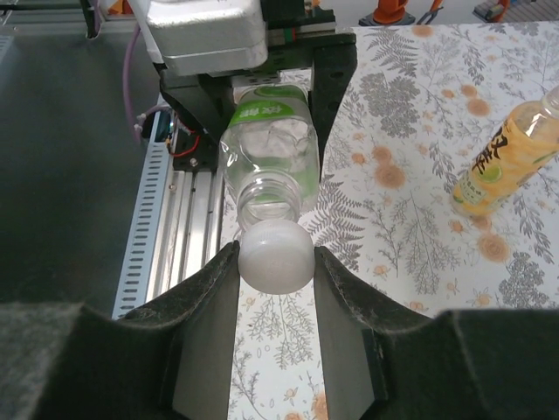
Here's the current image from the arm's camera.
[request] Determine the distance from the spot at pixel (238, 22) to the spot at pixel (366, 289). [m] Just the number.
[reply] 0.099
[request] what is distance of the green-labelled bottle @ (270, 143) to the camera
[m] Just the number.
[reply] 0.189
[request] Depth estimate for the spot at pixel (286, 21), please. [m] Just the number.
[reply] 0.174
